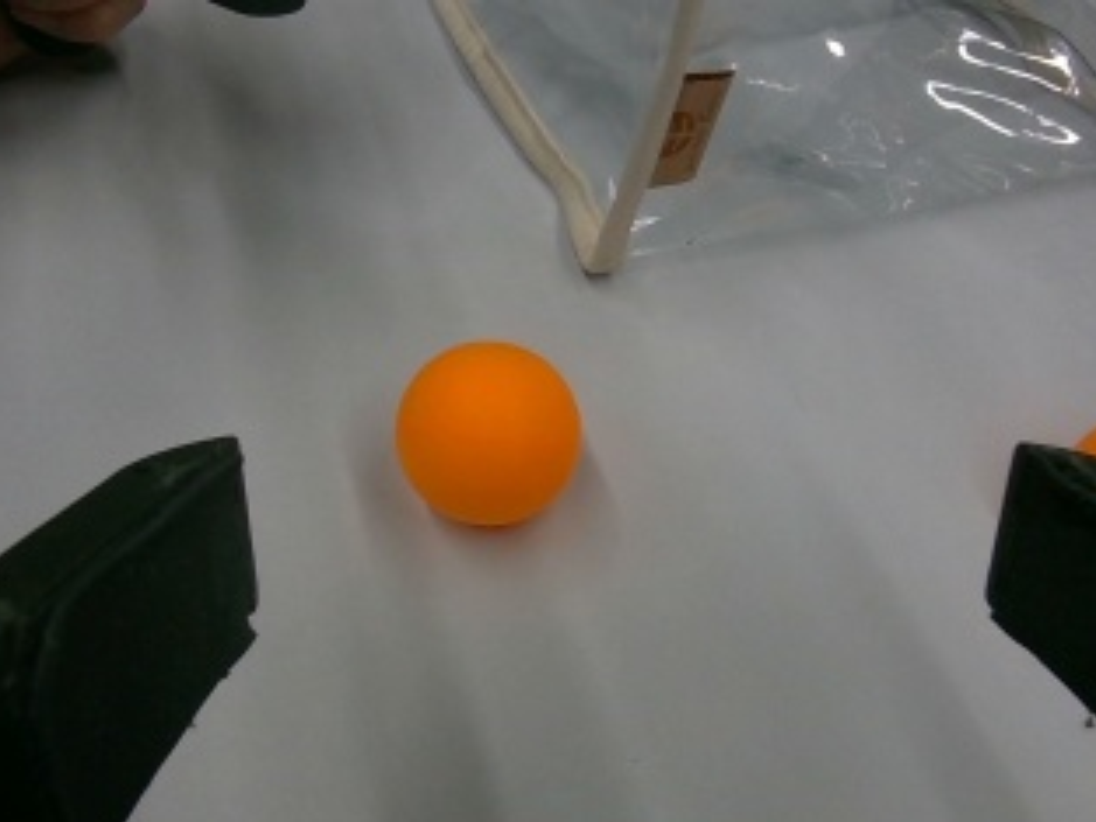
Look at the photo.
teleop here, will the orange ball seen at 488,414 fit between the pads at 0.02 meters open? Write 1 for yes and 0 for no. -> 0
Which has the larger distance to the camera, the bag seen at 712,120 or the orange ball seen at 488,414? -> The bag
